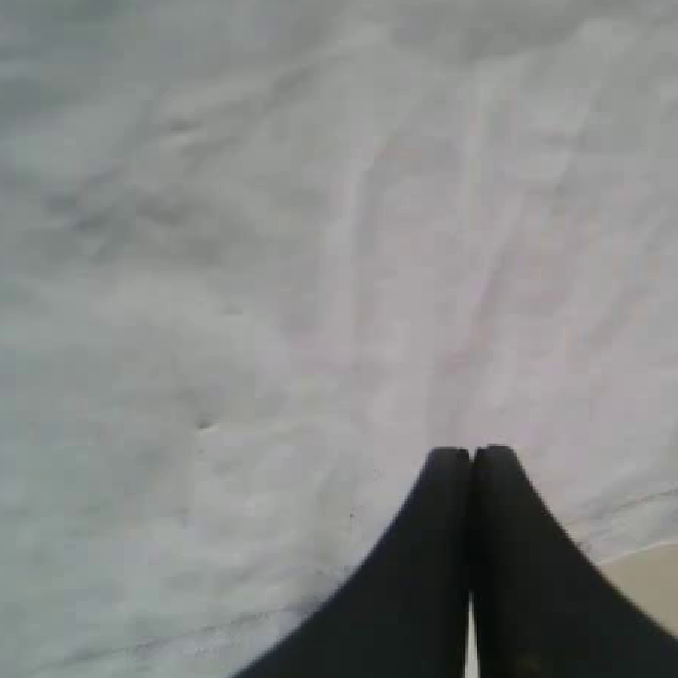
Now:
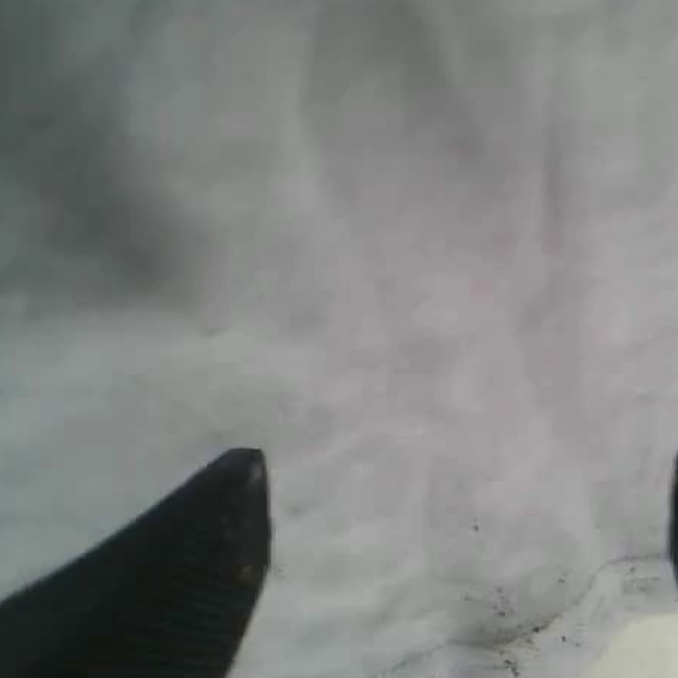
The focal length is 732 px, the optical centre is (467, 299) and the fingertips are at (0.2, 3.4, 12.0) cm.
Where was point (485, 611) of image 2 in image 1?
[327, 585]
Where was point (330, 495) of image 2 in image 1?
[252, 464]
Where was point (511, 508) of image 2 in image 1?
[381, 504]
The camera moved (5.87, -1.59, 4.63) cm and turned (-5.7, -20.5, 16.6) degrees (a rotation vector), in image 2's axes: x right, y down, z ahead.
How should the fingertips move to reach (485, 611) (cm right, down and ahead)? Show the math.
Same point in image 1: (327, 585)
Lens distortion: small
With the camera's turn undone = (327, 585) rotated by (5.7, 20.5, -16.6) degrees = (665, 497)
Parallax in x = 665 - 485 = 180 px
Pixels from centre = 665 - 467 = 198 px
Depth = (focal length * move right - pixels from centre * move ahead) / parallax = (732 * 5.87 - 198 * 4.63) / 180 = (4296.84 - 916.74) / 180 = 3380.1 / 180 = 18.8 cm
Right of the camera = (x - centre x) * depth / focal length = (485 - 467) * 18.8 / 732 = 0.5 cm
Down from the camera = (y - centre y) * depth / focal length = (611 - 299) * 18.8 / 732 = 8.0 cm
From the fingertips = (right, down, depth) - fingertips = (0.5, 8.0, 18.8) - (0.2, 3.4, 12.0) = (0.3, 4.6, 6.8) cm
If I closed now, would that point be between the fingertips? no
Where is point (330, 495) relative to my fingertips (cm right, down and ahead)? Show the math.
Same point in image 1: (252, 464)
Lens distortion: small
With the camera's turn undone = (252, 464) rotated by (5.7, 20.5, -16.6) degrees = (561, 400)
Parallax in x = 561 - 330 = 231 px
Pixels from centre = 561 - 467 = 94 px
Depth = (focal length * move right - pixels from centre * move ahead) / parallax = (732 * 5.87 - 94 * 4.63) / 231 = (4296.84 - 435.22) / 231 = 3861.62 / 231 = 16.7 cm
Right of the camera = (x - centre x) * depth / focal length = (330 - 467) * 16.7 / 732 = -3.1 cm
Down from the camera = (y - centre y) * depth / focal length = (495 - 299) * 16.7 / 732 = 4.5 cm
From the fingertips = (right, down, depth) - fingertips = (-3.1, 4.5, 16.7) - (0.2, 3.4, 12.0) = (-3.3, 1.1, 4.7) cm
If I closed now, would that point be between the fingertips? no
